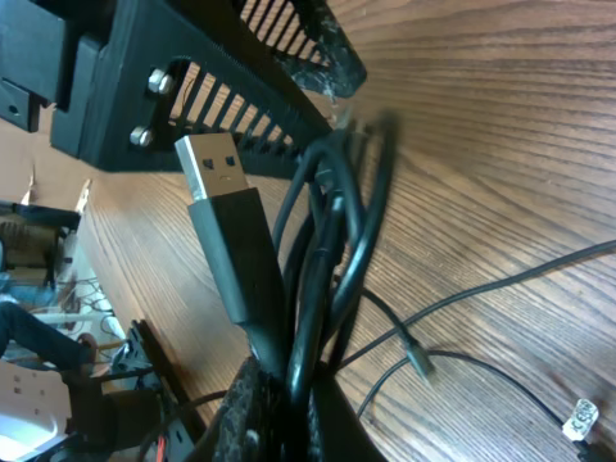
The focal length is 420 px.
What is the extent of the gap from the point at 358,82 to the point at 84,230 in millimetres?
845

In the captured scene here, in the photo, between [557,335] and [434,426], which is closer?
[557,335]

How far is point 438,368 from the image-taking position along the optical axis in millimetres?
292

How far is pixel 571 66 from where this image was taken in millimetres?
258

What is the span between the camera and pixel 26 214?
347.8 centimetres

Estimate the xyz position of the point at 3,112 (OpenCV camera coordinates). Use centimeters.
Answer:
(-8.6, -3.3, 11.4)

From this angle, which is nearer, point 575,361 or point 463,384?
point 575,361

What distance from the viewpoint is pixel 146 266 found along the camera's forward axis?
24.93 inches

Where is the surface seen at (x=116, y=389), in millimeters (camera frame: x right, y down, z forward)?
(-232, 192, 499)

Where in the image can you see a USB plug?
(221, 173)

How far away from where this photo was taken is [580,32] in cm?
25.6

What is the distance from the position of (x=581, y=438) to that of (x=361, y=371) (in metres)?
0.152

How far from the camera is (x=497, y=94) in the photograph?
11.35 inches

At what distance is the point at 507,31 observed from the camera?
0.289 meters

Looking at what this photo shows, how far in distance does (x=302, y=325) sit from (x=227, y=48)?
0.229ft

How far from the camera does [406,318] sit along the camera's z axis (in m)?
0.315

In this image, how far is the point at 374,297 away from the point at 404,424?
9.5cm
